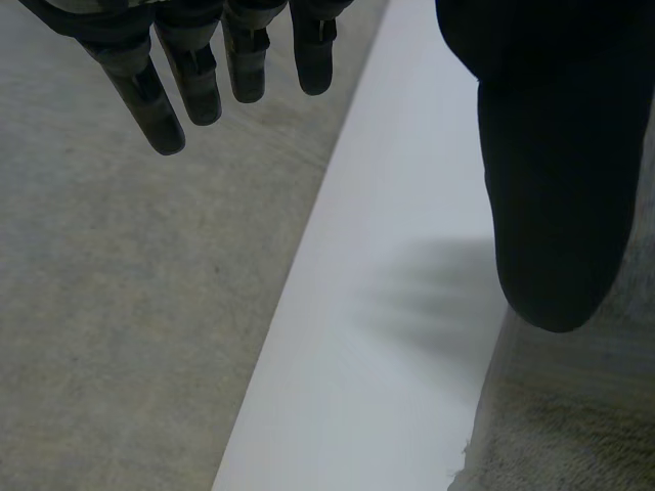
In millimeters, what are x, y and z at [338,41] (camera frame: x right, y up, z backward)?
(15, 329, -633)

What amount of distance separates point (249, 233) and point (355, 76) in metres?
0.31

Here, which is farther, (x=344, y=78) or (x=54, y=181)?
(x=344, y=78)

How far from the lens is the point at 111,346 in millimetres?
499

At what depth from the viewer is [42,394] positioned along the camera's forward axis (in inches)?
18.49

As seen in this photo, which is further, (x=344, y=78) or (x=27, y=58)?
(x=344, y=78)

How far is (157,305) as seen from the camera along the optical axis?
0.52 metres

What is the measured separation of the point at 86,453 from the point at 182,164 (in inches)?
15.05

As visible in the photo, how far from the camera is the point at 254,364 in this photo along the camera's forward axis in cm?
57.4

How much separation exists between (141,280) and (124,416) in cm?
17.4

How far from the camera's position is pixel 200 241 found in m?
0.54

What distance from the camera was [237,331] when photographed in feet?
1.86

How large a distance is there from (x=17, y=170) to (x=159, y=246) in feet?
0.57

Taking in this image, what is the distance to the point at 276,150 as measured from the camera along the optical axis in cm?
59.0

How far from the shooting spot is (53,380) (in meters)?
0.47

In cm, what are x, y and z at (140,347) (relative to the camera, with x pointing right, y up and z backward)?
(-24.1, -12.7, -51.4)
